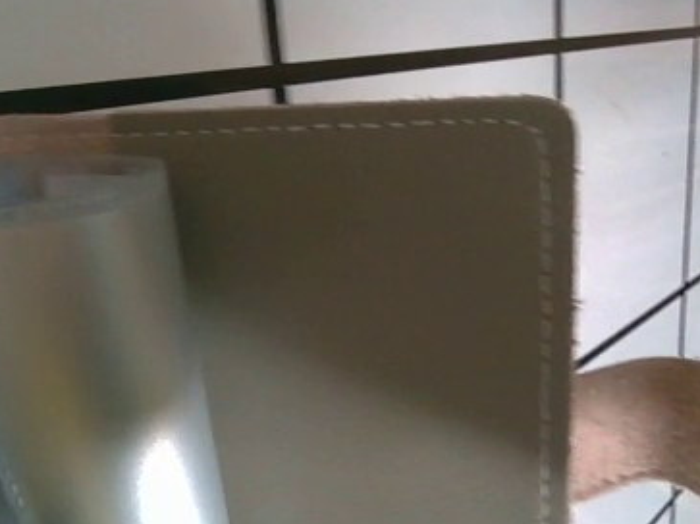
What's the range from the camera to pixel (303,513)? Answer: 10.6 centimeters.
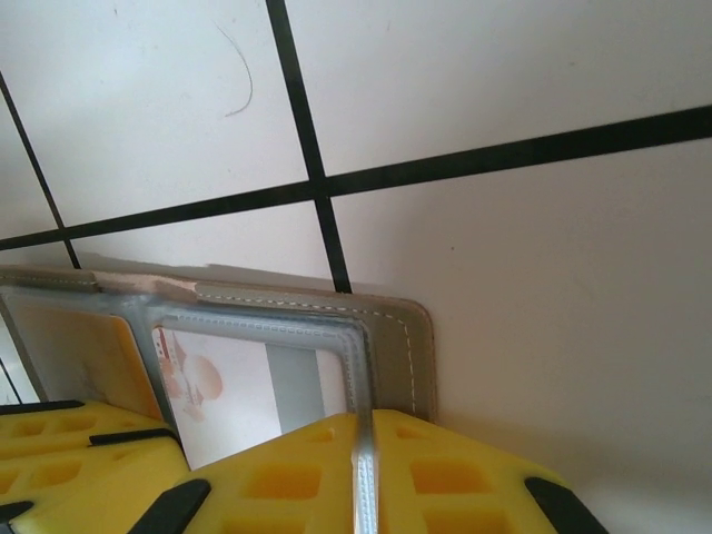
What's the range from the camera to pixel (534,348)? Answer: 7.5 centimeters.
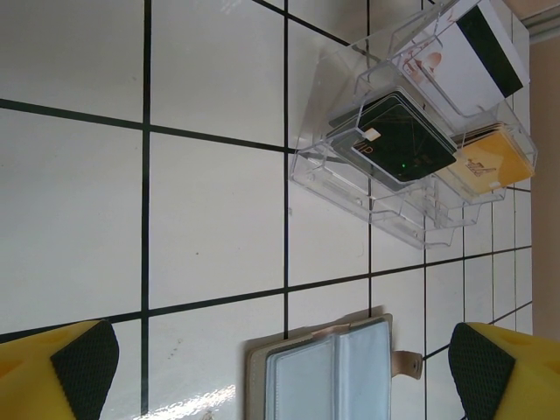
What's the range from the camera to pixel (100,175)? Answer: 17.1 centimeters.
